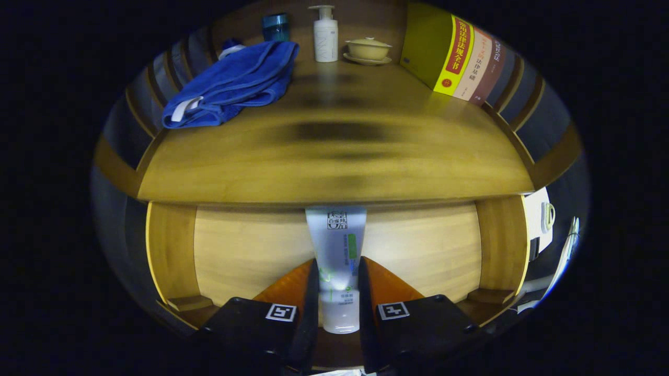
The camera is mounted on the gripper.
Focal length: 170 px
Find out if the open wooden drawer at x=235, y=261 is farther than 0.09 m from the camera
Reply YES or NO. YES.
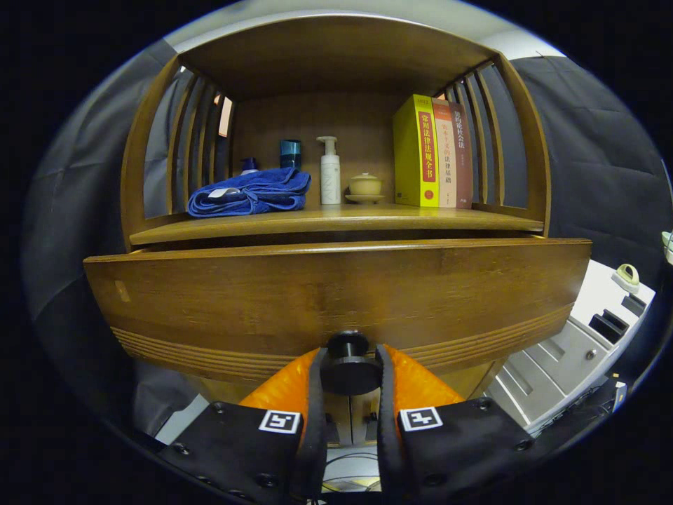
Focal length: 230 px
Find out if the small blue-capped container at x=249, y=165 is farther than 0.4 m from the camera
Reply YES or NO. YES.
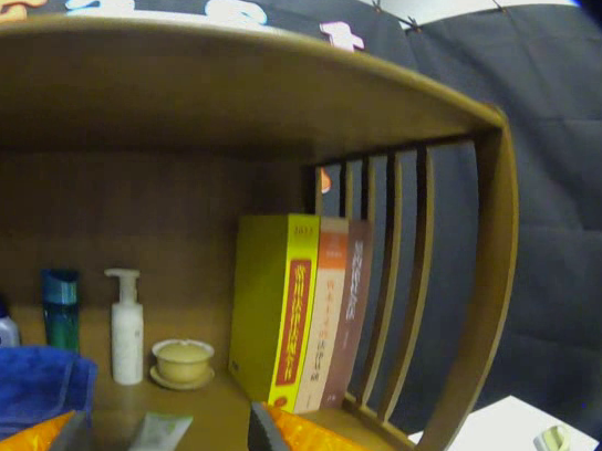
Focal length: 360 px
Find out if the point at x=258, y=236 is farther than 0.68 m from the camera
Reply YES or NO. NO.
